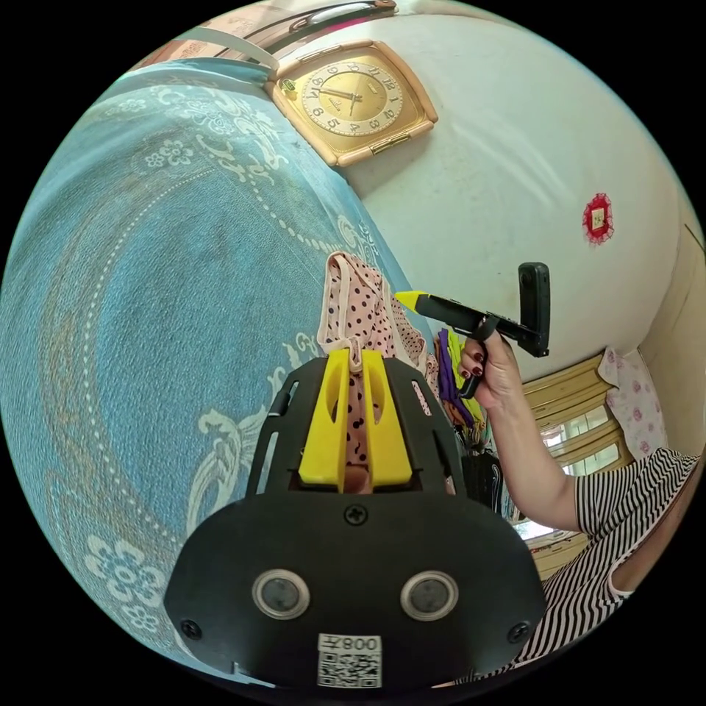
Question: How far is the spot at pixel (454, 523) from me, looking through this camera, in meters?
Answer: 0.043 meters

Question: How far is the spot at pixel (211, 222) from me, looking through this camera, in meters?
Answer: 0.116 meters

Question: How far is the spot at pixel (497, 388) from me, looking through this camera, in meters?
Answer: 0.231 meters

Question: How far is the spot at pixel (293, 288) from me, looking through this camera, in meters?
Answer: 0.192 meters

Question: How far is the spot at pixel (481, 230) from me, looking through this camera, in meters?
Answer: 0.645 meters

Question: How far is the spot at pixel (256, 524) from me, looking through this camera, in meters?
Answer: 0.042 meters

